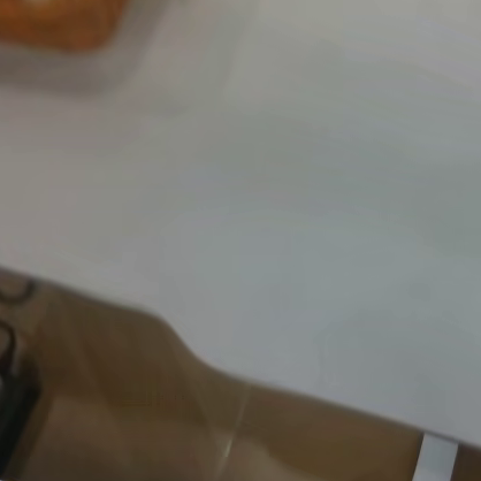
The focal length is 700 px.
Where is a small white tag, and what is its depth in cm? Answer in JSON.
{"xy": [437, 463], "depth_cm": 42.3}
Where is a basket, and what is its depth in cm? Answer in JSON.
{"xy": [44, 22], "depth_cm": 44.2}
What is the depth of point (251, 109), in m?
0.515
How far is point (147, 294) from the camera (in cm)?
45.6
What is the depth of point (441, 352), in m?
0.447
